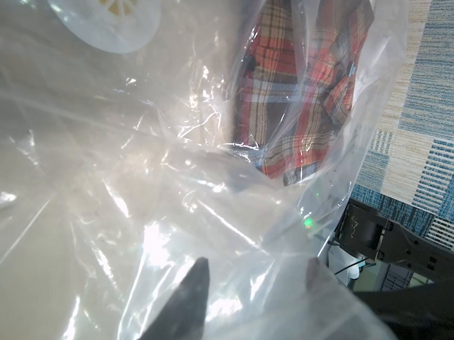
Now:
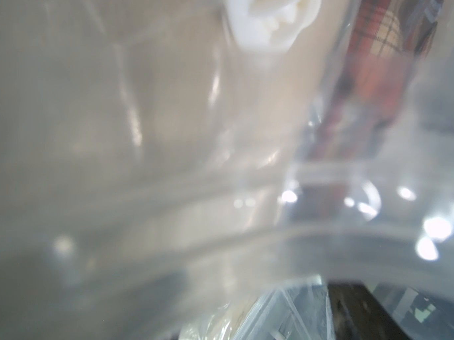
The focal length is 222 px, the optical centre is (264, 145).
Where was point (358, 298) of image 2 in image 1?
on the gripper
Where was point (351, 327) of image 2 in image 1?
on the gripper
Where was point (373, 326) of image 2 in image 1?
on the gripper
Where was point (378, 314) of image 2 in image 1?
on the gripper
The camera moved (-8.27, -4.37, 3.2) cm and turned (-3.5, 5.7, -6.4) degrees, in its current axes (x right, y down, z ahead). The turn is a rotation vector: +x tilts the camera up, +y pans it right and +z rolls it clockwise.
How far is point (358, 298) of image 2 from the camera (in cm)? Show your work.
In image 1: it moves with the camera, so can't triangulate
Depth by eye ≈ 7.0 cm
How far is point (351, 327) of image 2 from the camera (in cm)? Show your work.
In image 1: it moves with the camera, so can't triangulate
Depth by eye ≈ 7.1 cm
